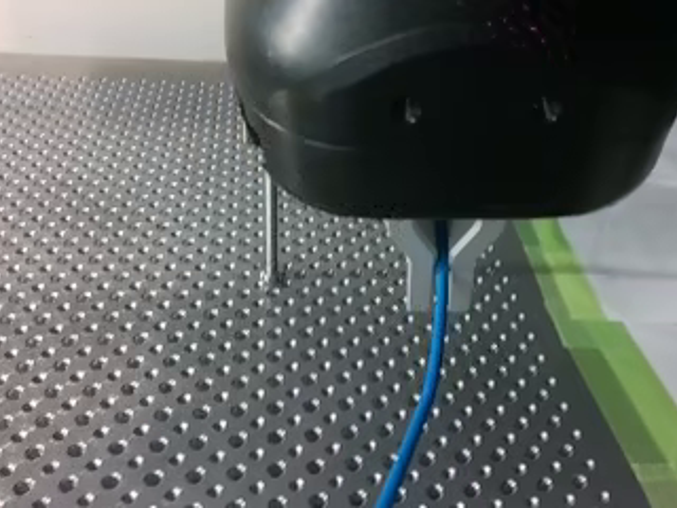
Question: Which sits further from the lens, point (138, 85) or point (178, 185)?
Answer: point (138, 85)

Question: What's the camera's distance to point (106, 255) in mm? No need to be exact. Digits only.
Answer: 467

Question: Does the camera see point (529, 278) from a shorter distance than point (170, 147)?
Answer: Yes.

Question: Quick one: depth of point (157, 187) in mm? No need to be exact. Digits only.
Answer: 543

